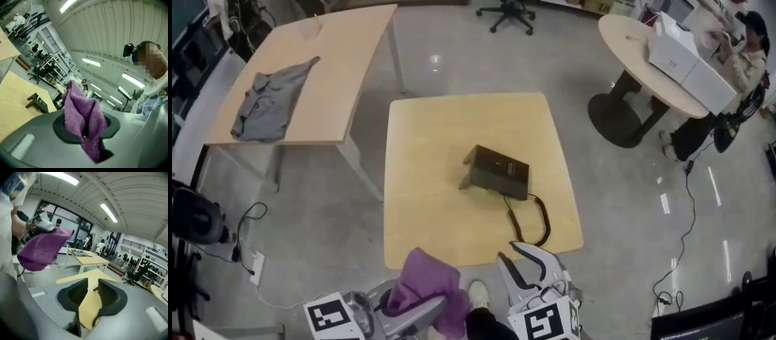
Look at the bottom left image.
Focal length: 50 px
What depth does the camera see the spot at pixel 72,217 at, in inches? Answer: about 89.2 inches
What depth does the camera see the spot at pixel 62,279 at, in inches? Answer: about 14.9 inches
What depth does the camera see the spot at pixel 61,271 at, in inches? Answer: about 54.6 inches
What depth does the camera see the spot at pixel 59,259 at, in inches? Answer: about 78.9 inches
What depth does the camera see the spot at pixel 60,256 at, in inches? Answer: about 91.1 inches
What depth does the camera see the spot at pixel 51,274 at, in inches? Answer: about 46.2 inches
